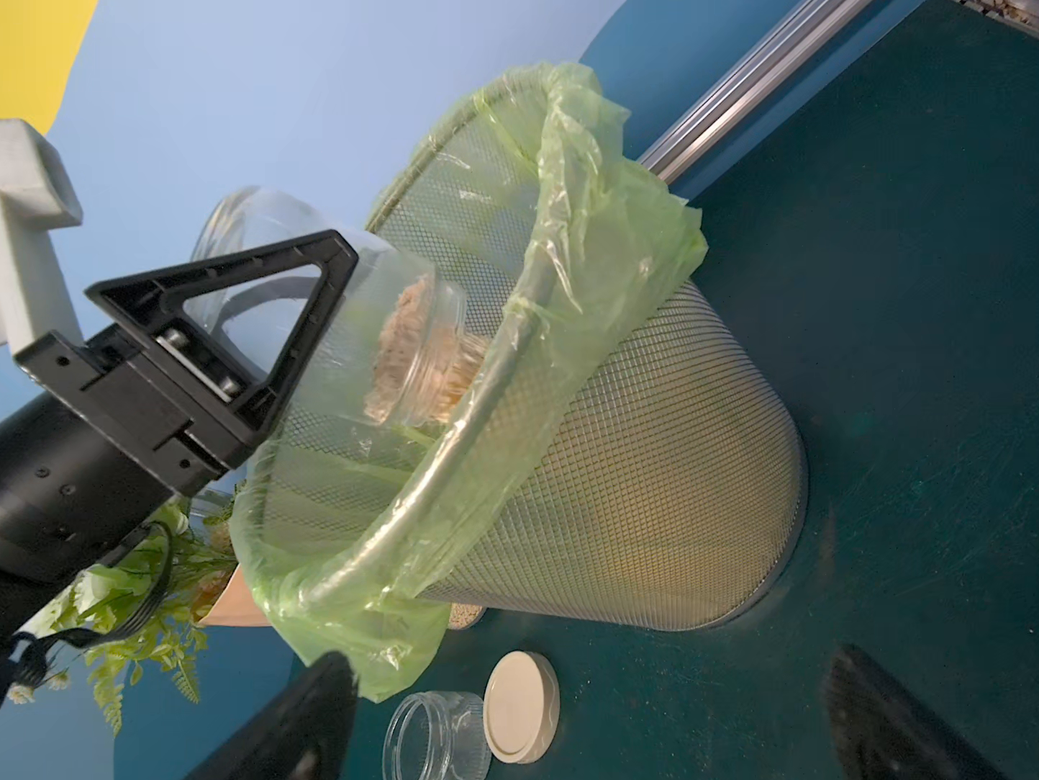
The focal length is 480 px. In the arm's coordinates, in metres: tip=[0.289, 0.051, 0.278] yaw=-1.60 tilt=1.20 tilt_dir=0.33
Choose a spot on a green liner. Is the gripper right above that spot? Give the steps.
Green liner: at (596, 188)
Where the gripper would land: (913, 737)
Gap right in the image: about 0.013 m, ignoring height (the point only appears left of the landing spot because of the viewpoint)
Gap up in the image: about 0.131 m
Image right, in the arm's axes = (cos(yaw), sin(yaw)) = (cos(-1.60), sin(-1.60)) = (-0.029, -1.000)
Image up, in the arm's axes = (-sin(yaw), cos(yaw)) = (1.000, -0.029)
Move = gap right * image right + gap up * image up = 0.013 * (-0.029, -1.000) + 0.131 * (1.000, -0.029) = (0.131, -0.017) m
Goal = tip + move = (0.289, 0.051) + (0.131, -0.017) = (0.420, 0.034) m
Length of the move = sqrt(0.131^2 + (-0.017)^2) = 0.132 m
Lined up (within 0.02 m)? 0.132 >= 0.02, so no
